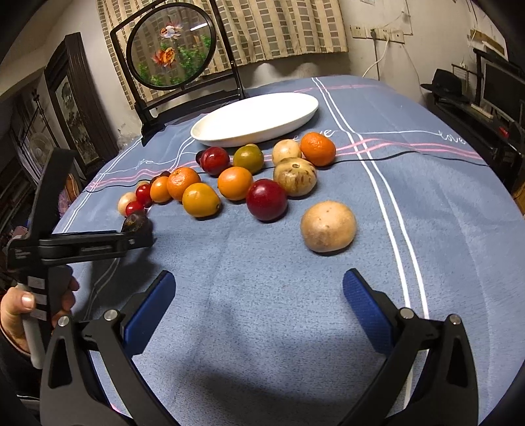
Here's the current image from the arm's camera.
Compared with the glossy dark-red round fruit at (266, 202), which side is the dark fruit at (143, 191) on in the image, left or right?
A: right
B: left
B: left
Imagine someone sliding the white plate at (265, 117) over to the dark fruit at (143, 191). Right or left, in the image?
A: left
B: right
A: left
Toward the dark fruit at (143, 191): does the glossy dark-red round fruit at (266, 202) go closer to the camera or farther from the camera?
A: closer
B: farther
B: farther
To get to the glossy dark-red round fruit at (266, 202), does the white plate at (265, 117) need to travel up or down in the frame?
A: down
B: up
A: down
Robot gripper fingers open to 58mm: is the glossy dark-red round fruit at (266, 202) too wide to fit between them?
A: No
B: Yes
A: No
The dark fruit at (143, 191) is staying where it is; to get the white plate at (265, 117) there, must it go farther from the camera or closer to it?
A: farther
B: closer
B: closer
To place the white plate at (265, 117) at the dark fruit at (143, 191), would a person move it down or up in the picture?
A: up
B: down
B: down
